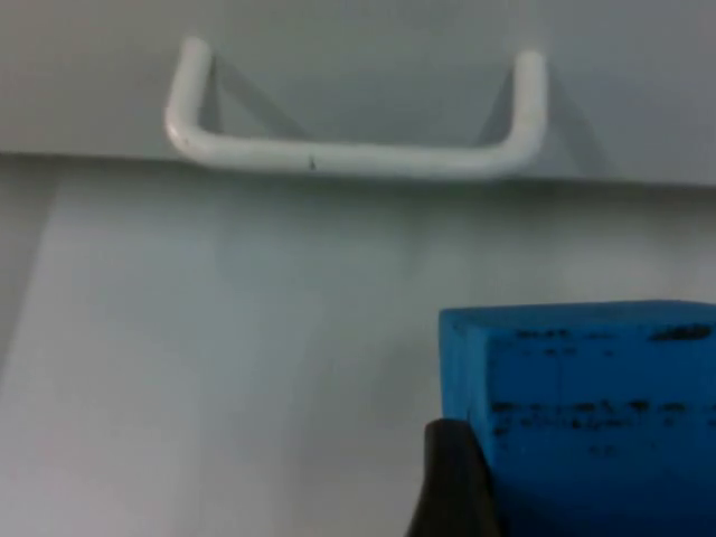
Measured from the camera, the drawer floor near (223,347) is 230 millimetres away.
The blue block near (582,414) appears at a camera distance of 98 millimetres.
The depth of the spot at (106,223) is 246 millimetres.
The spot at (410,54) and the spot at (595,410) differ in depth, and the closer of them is the spot at (595,410).
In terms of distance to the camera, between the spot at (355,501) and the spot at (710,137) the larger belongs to the spot at (355,501).
